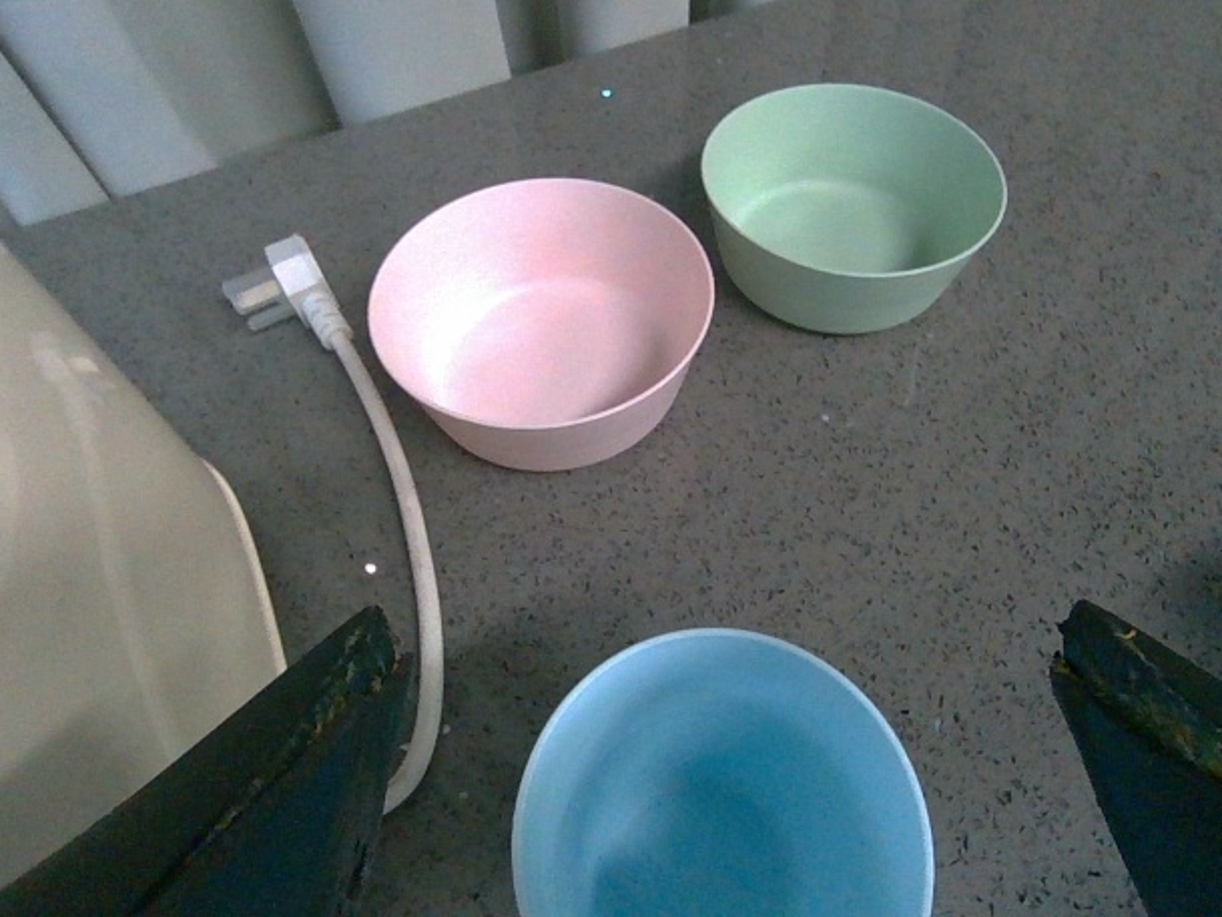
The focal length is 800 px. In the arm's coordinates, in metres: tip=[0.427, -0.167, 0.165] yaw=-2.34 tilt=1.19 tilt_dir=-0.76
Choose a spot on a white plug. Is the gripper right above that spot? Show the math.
White plug: at (281, 283)
Going straight down, the gripper lands at: (670, 854)
Error right in the image ≈ -0.151 m
Error up in the image ≈ 0.195 m
Image right, in the arm's axes = (cos(yaw), sin(yaw)) = (cos(-2.34), sin(-2.34)) = (-0.696, -0.718)
Image up, in the arm's axes = (-sin(yaw), cos(yaw)) = (0.718, -0.696)
Move = error right × image right + error up × image up = -0.151 × (-0.696, -0.718) + 0.195 × (0.718, -0.696) = (0.245, -0.027) m
New position = tip + move = (0.427, -0.167) + (0.245, -0.027) = (0.672, -0.194) m
Length of the move = √(0.245² + (-0.027)²) = 0.246 m
Lined up (within 0.02 m)? 0.246 ≥ 0.02, so no
